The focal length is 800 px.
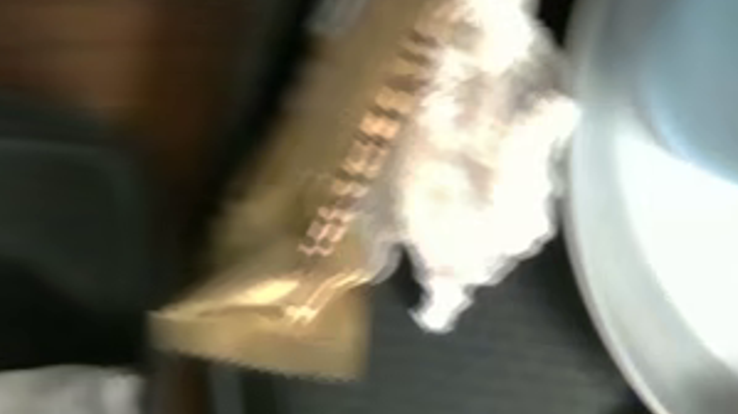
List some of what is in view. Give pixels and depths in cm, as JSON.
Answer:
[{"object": "brown wrapper", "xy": [341, 161], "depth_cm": 16.6}]

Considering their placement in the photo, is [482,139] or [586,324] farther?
[586,324]

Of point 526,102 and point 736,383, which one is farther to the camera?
point 736,383

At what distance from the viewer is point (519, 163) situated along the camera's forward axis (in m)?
0.179

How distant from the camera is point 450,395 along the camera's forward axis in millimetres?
197

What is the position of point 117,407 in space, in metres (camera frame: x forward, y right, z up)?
(0.179, -0.055, -0.044)

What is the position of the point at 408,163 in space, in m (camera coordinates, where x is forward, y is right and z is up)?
(0.177, 0.009, 0.009)

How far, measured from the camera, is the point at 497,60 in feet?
0.585

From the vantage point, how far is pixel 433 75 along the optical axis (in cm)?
17.4

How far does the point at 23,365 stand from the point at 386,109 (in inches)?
3.97

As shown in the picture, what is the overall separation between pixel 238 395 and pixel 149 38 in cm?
8.2

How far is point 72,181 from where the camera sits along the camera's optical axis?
0.602ft

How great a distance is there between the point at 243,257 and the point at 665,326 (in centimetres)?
10.8

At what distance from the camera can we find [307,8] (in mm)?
176

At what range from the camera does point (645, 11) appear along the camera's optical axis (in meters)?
0.189

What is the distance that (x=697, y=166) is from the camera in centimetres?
19.3

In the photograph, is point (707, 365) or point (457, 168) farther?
point (707, 365)
